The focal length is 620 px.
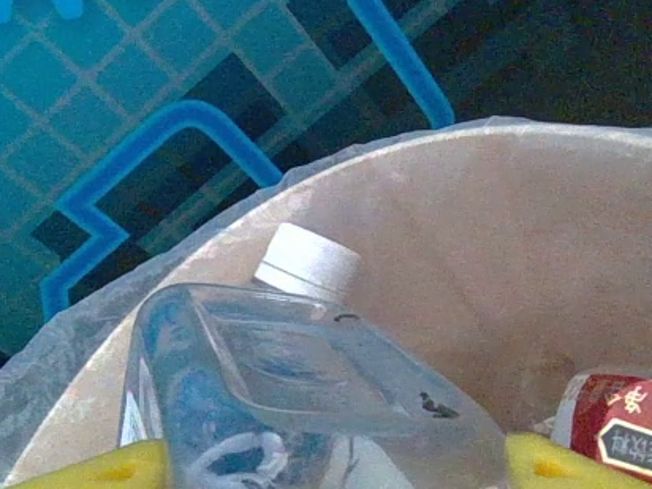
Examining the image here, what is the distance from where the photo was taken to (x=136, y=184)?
0.392 m

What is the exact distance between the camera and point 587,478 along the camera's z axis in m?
0.077

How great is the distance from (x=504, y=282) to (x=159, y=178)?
10.11 inches

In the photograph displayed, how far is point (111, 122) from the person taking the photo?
1.203 ft

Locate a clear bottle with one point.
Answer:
(290,405)

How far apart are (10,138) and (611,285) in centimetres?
32.9

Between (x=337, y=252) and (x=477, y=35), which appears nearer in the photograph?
(x=337, y=252)

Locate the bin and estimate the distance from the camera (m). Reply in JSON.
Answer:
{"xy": [559, 233], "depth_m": 0.178}

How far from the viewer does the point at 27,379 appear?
0.221 meters

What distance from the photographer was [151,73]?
14.08 inches

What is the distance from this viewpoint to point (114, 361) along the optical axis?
0.224 meters

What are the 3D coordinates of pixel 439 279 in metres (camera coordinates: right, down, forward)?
(0.039, 0.012, 0.215)

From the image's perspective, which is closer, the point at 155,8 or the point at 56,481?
the point at 56,481

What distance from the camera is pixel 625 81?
1.453 ft

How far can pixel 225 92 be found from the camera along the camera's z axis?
0.375 m

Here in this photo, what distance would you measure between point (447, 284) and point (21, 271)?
307mm

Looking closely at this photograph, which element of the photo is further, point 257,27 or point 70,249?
point 70,249

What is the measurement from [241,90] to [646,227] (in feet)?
0.907

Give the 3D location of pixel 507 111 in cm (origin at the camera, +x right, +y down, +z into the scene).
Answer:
(12.7, -9.3, 43.2)
